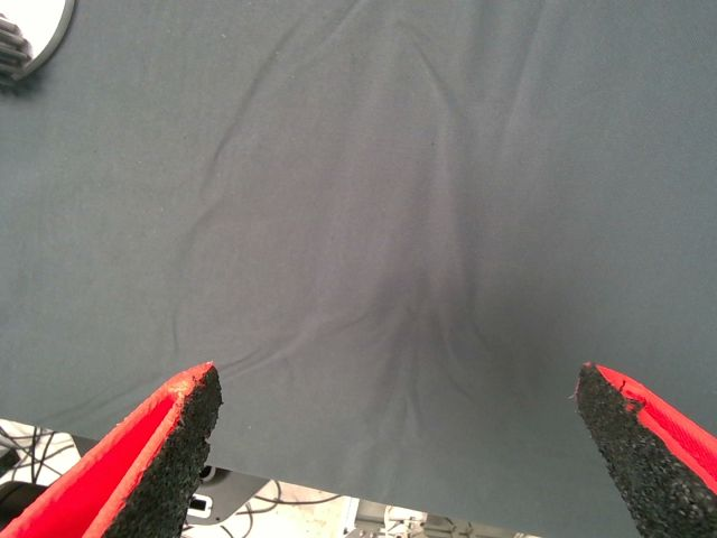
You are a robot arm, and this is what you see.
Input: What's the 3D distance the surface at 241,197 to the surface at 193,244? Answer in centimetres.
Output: ~4.3 cm
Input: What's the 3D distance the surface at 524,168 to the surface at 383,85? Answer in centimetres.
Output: ~9.8 cm
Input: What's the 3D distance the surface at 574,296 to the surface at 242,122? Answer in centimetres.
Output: ~23.4 cm
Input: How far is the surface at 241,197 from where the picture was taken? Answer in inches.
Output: It's about 10.3 in away.
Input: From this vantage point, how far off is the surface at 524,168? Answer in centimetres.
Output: About 26.2 cm.
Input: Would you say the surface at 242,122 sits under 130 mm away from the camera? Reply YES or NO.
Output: NO
